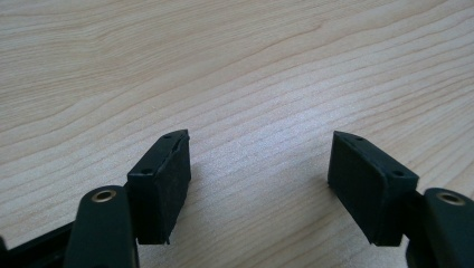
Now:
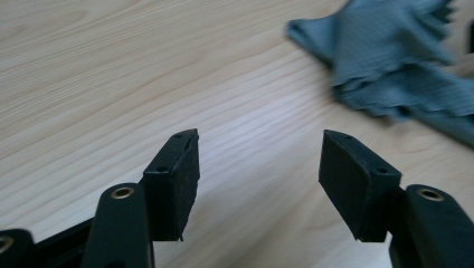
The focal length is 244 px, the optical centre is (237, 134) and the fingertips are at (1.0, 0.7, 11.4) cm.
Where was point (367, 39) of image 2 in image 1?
out of view
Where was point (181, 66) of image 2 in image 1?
[291, 33]
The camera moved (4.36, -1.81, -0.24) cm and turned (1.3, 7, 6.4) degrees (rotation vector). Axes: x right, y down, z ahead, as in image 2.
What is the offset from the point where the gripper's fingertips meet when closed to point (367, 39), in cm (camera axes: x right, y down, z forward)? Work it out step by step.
In image 1: out of view, so can't triangulate
Estimated depth: about 15.4 cm
Right of the camera = (x - centre x) * depth / focal length = (367 - 237) * 15.4 / 244 = 8.2 cm
Down from the camera = (y - centre y) * depth / focal length = (39 - 134) * 15.4 / 244 = -6.0 cm
From the fingertips = (right, down, depth) - fingertips = (8.2, -6.0, 15.4) - (1.0, 0.7, 11.4) = (7.2, -6.7, 4.0) cm
Would the fingertips close on that exact spot? no
